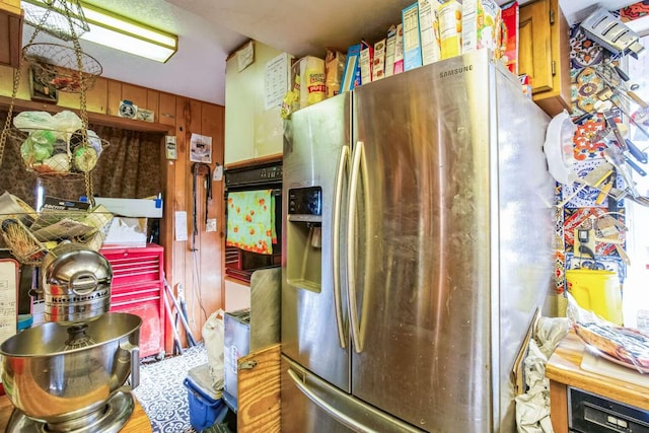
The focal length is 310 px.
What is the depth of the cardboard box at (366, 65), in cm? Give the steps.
Endpoints: (366, 42), (365, 84)
True span ≈ 17.7 cm
Span in pixels = sqrt((366 - 365)^2 + (84 - 42)^2) = 42 px
Depth = focal length * true span / span in pixels = 310 * 17.7 / 42 = 130.6 cm
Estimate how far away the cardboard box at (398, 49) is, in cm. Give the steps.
Endpoints: (398, 24), (398, 73)
True span ≈ 18.9 cm
Span in pixels = 73 - 24 = 49 px
Depth = focal length * true span / span in pixels = 310 * 18.9 / 49 = 119.6 cm
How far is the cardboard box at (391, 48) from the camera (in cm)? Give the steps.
Endpoints: (392, 26), (387, 76)
True span ≈ 20.1 cm
Span in pixels = sqrt((392 - 387)^2 + (76 - 26)^2) = 50 px
Depth = focal length * true span / span in pixels = 310 * 20.1 / 50 = 124.6 cm
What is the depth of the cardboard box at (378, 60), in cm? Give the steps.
Endpoints: (380, 40), (377, 79)
True span ≈ 16.1 cm
Span in pixels = sqrt((380 - 377)^2 + (79 - 40)^2) = 39 px
Depth = focal length * true span / span in pixels = 310 * 16.1 / 39 = 128.0 cm
